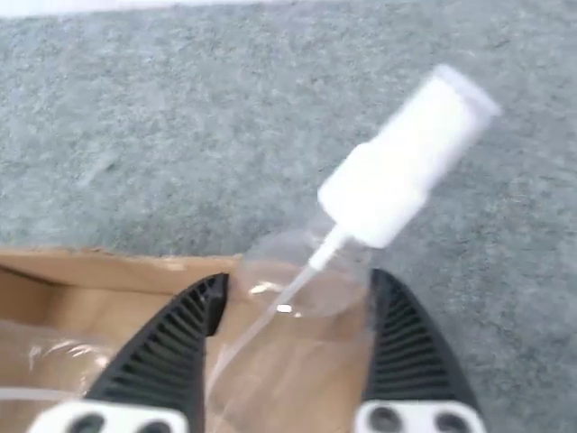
Who is nearer to the camera, the surface at (15, 23) or the surface at (553, 64)? Answer: That would be the surface at (553, 64).
Given the surface at (557, 32) and the surface at (143, 32), return the one closer to the camera. Answer: the surface at (557, 32)
Any idea how far the surface at (282, 55) is from the surface at (211, 67)? Answer: Estimated: 6.2 cm.
Estimate the camera's range to the surface at (211, 67). Answer: The camera is 34.8 cm from the surface at (211, 67).
Tell me how far into the scene the surface at (369, 37) sits, measured from the camera. Answer: About 33.1 cm from the camera.
